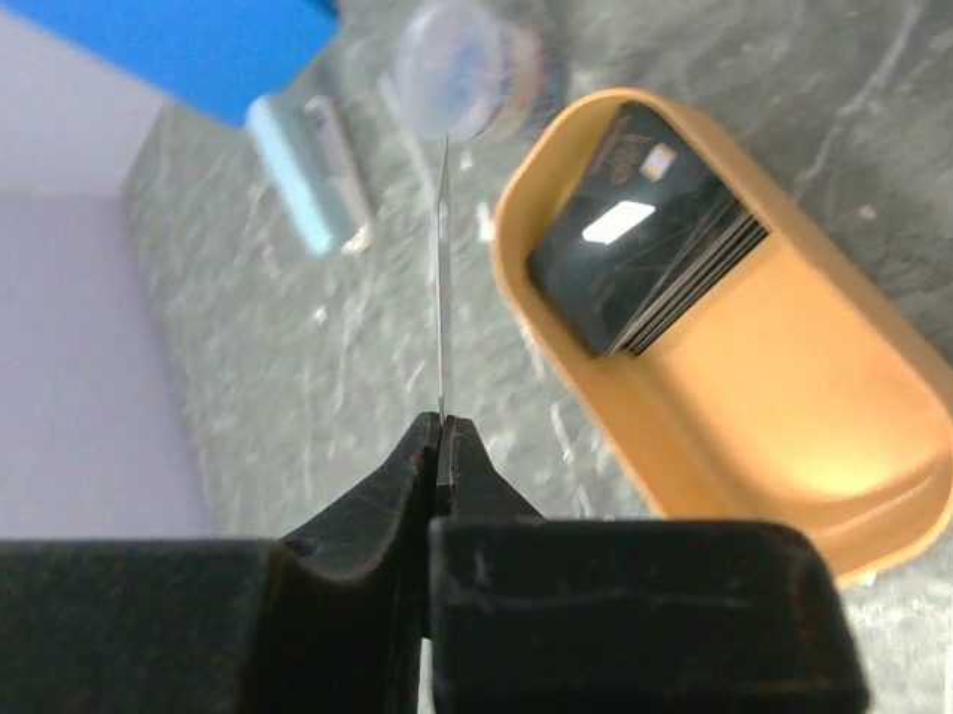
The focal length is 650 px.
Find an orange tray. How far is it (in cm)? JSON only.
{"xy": [786, 415], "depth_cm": 24.5}
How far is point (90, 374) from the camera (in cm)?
68.4
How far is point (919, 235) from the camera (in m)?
0.209
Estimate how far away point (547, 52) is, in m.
0.284
